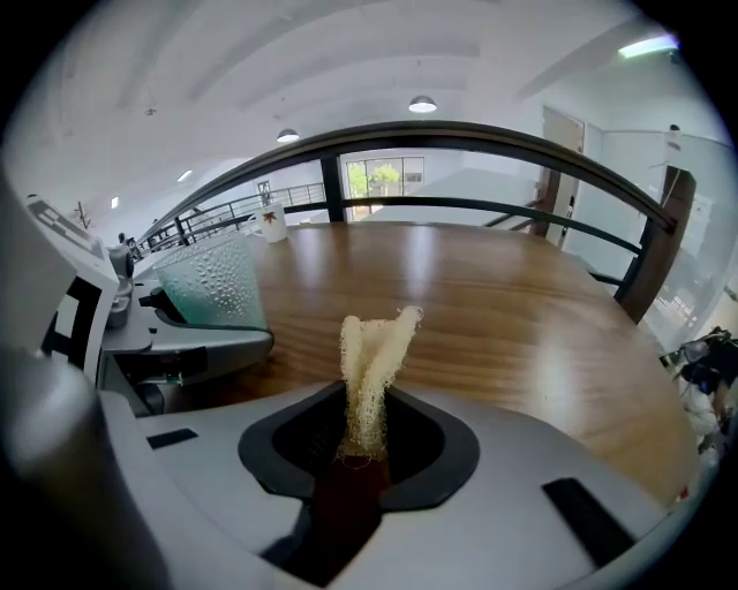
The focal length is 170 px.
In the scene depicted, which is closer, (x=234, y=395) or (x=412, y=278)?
(x=234, y=395)

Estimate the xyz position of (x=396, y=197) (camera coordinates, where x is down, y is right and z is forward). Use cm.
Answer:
(-31.9, 10.3, 51.3)

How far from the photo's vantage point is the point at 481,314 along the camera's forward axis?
0.506 ft

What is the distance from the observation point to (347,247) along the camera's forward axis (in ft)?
1.07

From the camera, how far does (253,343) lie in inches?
4.12

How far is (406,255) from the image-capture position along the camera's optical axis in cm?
27.7

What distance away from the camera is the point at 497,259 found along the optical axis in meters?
0.25

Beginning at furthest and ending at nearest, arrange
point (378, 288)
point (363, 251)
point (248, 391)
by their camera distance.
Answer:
point (363, 251) > point (378, 288) > point (248, 391)

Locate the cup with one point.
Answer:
(215, 282)

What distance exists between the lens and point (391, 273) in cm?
23.0

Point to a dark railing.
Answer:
[484,144]

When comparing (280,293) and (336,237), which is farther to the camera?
(336,237)

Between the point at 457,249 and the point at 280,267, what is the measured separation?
0.31 meters

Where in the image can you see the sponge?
(376,363)

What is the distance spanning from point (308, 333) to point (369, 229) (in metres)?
0.34

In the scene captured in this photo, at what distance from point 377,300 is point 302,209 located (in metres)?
0.60

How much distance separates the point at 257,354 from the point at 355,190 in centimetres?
61.4

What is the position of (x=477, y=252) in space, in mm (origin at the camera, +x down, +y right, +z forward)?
(-77, 201, 272)

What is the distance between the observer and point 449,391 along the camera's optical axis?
0.328 ft

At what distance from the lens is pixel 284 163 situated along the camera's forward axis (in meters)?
0.51
